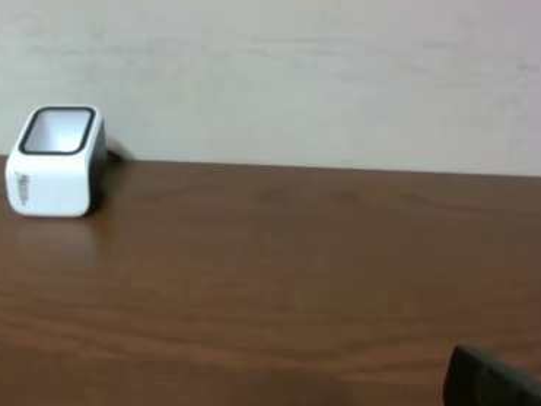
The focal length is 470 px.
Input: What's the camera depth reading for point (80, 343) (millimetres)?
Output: ~317 mm
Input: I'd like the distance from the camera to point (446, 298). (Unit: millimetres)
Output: ~394 mm
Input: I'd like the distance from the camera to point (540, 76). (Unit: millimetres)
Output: ~567 mm
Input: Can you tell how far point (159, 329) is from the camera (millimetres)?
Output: ~338 mm
